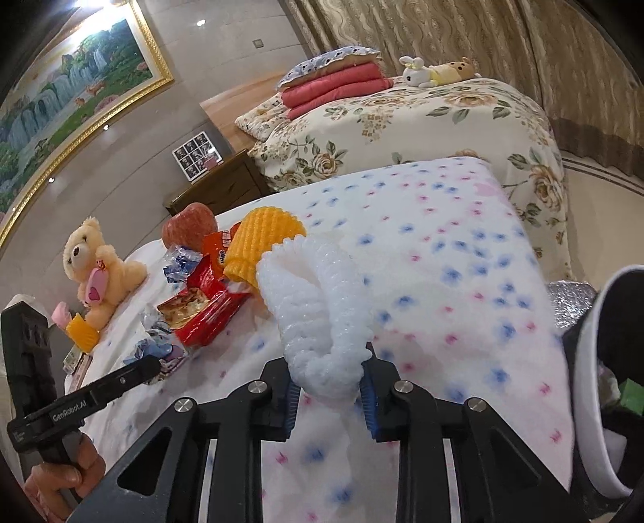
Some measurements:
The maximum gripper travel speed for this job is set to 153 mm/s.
Q: Which of the two, the wooden nightstand at column 217, row 185 or the flowered cover at column 423, row 117, is further from the camera?
A: Depth comparison of the wooden nightstand at column 217, row 185 and the flowered cover at column 423, row 117: the farther is the wooden nightstand.
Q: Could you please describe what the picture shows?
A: A black gripper holds a soft item above a spotted surface with wrapped packets and a toy bear, in a bedroom with a flower-patterned bed and a framed painting.
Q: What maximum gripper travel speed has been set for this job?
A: 153 mm/s
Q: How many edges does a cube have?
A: Twelve edges
Q: Give the depth of the point at column 130, row 208 relative to the camera.
A: The distance from the camera to the point at column 130, row 208 is 113.9 cm.
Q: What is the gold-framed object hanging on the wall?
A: It is a landscape painting.
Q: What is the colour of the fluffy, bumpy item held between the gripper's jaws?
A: White
